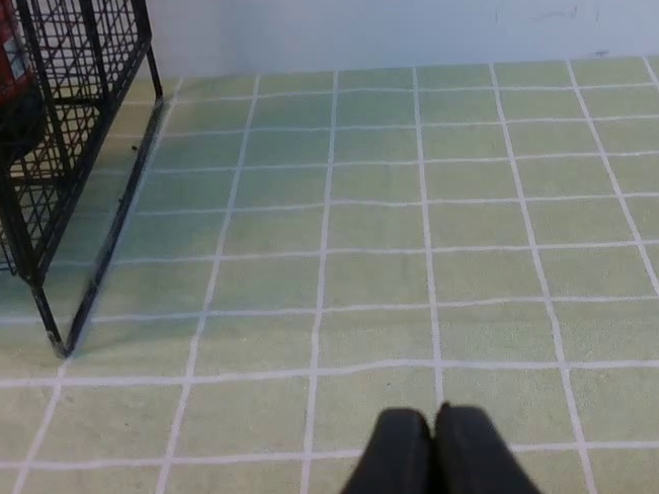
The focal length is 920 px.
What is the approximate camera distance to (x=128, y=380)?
363mm

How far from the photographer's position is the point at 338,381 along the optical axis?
1.151 ft

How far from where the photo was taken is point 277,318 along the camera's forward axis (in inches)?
15.20

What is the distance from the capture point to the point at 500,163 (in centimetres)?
47.4

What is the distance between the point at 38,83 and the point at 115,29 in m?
0.136

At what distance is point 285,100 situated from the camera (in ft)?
1.812

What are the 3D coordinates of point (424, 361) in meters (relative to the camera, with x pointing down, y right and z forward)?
(0.045, 0.037, 0.355)

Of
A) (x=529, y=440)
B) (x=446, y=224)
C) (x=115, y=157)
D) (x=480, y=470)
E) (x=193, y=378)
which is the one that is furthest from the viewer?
(x=115, y=157)

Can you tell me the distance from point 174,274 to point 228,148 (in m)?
0.114

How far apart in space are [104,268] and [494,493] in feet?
1.168

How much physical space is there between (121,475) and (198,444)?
0.027 metres

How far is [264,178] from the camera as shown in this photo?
0.481 meters

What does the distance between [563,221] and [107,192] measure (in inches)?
9.04

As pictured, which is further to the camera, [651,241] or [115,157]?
[115,157]

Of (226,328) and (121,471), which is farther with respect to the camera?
(226,328)

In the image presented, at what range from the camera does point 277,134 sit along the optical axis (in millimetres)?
518

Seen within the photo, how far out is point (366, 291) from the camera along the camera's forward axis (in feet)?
1.296

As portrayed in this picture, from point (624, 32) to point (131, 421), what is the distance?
1.259 feet

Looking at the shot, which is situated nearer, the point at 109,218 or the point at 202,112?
the point at 109,218

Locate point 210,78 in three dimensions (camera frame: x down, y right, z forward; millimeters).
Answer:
(-106, -75, 584)

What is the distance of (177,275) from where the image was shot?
0.417 metres

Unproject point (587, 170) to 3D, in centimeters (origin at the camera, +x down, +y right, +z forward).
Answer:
(-3.9, 13.2, 46.1)

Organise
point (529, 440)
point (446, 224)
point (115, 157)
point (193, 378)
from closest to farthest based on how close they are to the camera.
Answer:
point (529, 440)
point (193, 378)
point (446, 224)
point (115, 157)
